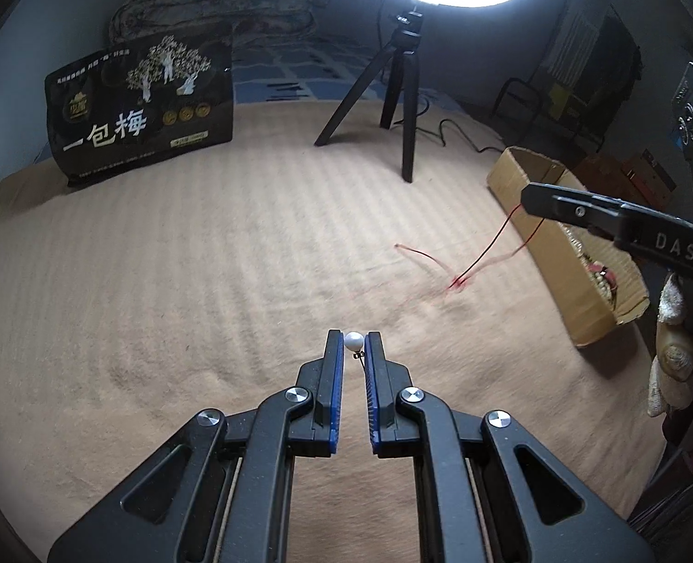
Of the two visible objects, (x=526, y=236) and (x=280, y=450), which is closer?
(x=280, y=450)

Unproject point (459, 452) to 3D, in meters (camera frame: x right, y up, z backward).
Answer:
(0.026, -0.040, -0.054)

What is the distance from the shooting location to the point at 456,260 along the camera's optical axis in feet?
0.837

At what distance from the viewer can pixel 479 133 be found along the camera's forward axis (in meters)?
0.463

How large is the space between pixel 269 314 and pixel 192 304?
5.9 cm

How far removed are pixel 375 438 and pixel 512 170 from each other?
33.7 cm

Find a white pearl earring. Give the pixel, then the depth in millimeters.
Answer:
(354, 341), 121 millimeters

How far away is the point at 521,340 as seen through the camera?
21.7cm

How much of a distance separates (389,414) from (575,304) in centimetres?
26.6

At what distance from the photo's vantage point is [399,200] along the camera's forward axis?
0.949 ft

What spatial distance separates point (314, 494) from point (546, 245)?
0.311 m

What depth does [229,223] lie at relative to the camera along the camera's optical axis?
230mm

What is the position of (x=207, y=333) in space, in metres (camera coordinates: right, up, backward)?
(-0.095, -0.036, -0.175)

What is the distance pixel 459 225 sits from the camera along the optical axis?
0.285m

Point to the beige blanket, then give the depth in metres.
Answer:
(188, 276), 0.195 metres

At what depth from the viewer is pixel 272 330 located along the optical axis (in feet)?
0.613

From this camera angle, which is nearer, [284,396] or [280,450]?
[280,450]

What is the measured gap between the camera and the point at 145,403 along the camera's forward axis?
0.138 meters

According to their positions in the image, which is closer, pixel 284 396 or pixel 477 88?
pixel 284 396

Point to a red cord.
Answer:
[487, 248]
